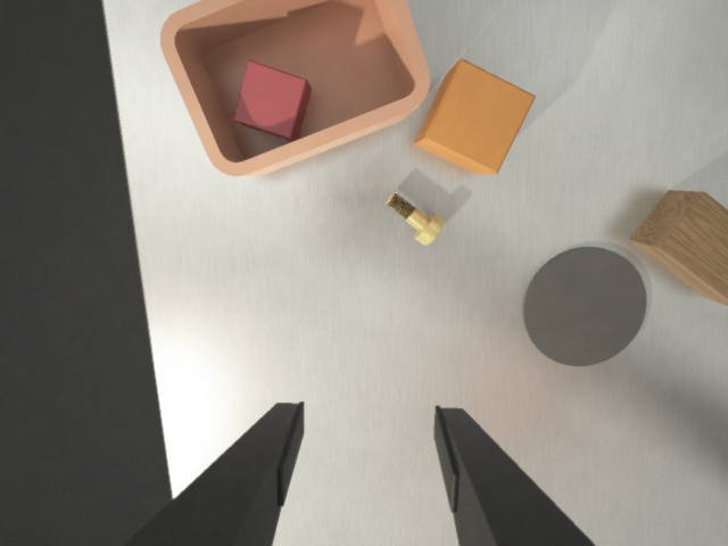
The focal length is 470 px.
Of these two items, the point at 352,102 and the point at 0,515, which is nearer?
the point at 352,102

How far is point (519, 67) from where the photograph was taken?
12.68 inches

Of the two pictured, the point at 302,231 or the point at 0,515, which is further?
the point at 0,515

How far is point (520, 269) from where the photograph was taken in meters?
0.351

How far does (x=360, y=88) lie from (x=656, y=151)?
21.5 centimetres

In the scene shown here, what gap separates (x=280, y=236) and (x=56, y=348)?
1203 mm

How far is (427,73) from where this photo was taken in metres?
0.268

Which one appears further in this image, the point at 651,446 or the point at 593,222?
the point at 651,446

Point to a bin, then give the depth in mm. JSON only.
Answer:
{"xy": [305, 42], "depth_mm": 313}

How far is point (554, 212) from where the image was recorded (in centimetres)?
34.3

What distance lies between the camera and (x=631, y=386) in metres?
0.373

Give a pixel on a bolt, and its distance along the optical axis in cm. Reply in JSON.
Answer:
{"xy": [418, 218], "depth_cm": 32.4}

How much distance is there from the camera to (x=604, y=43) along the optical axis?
32.0cm

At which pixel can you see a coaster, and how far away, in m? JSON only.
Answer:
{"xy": [584, 306], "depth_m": 0.354}

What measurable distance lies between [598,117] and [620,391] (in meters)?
0.210

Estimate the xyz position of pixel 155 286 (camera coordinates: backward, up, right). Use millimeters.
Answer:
(-347, -10, -153)

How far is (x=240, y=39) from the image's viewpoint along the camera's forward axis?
31.1 centimetres

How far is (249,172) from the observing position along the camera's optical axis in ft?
0.910

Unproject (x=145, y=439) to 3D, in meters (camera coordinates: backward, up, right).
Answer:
(-1.312, -0.462, -0.607)

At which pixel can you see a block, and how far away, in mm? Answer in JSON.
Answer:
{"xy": [474, 118], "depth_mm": 280}

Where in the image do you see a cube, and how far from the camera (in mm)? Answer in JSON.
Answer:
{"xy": [272, 101], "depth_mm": 285}

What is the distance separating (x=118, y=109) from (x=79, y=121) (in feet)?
3.273
